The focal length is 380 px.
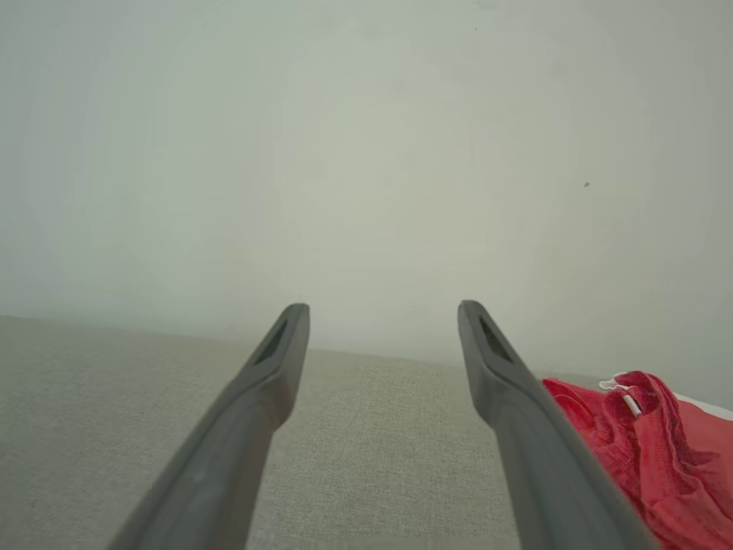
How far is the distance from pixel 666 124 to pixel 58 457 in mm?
711

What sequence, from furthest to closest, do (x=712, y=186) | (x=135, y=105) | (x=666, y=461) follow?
(x=135, y=105) → (x=712, y=186) → (x=666, y=461)

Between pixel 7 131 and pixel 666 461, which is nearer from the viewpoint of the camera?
pixel 666 461

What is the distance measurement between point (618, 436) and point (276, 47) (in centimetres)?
56.9

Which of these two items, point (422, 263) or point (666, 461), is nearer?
point (666, 461)

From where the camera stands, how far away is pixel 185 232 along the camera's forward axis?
60.8 centimetres

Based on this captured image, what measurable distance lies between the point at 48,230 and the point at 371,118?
56.6 cm

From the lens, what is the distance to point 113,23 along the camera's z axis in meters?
0.537

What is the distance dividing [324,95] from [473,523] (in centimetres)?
50.7

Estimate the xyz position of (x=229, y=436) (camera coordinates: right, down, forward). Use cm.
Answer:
(-2.5, 3.0, 6.9)

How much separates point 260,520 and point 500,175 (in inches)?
18.42

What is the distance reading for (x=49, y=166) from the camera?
617mm

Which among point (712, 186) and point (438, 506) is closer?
point (438, 506)

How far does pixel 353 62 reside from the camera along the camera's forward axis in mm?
497

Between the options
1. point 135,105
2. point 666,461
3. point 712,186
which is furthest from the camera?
point 135,105

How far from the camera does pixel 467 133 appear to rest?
0.495 metres

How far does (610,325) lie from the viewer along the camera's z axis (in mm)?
531

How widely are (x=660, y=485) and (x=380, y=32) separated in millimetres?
539

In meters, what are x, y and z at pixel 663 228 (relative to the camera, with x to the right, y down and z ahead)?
(0.404, -0.065, 0.482)

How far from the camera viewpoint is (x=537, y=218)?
1.668 ft

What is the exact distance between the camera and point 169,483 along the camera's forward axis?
0.060 m

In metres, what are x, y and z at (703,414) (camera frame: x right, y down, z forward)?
(0.288, 0.118, 0.284)

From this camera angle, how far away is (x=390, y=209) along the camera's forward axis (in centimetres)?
54.1
